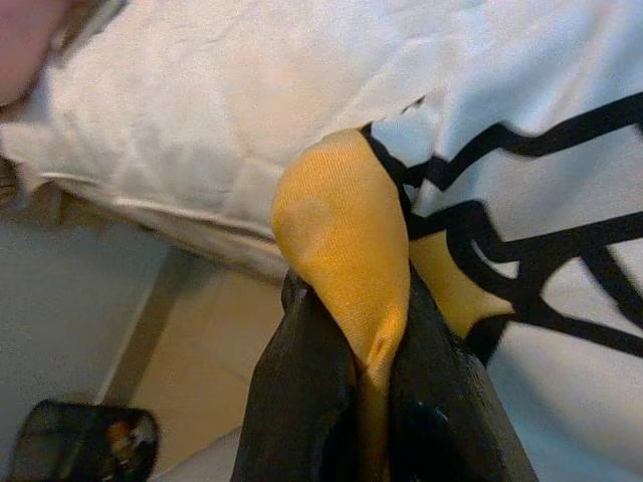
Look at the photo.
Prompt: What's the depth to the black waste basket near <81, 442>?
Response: 104 cm

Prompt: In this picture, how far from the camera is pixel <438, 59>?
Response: 15 cm

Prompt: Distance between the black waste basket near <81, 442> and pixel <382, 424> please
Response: 125 cm

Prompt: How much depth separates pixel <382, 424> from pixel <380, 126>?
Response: 3 cm

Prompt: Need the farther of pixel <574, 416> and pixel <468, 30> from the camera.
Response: pixel <468, 30>

